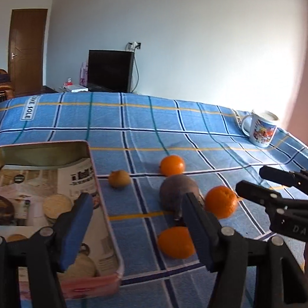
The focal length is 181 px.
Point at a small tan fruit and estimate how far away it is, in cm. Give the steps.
Location: (119, 178)
Opposite edges: (108, 181), (129, 177)
Size in the image = √((129 − 108)² + (181 − 177)²) = 21 px
Physical size ≈ 3.0 cm
Depth = focal length × physical size / size in the image = 181 × 3.0 / 21 = 25.9 cm
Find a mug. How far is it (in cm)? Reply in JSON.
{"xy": [261, 128], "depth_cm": 43.0}
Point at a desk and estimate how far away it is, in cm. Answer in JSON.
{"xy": [142, 125], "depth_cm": 42.7}
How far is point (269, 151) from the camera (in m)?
0.43
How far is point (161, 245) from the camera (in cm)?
15.8
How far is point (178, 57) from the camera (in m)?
1.36
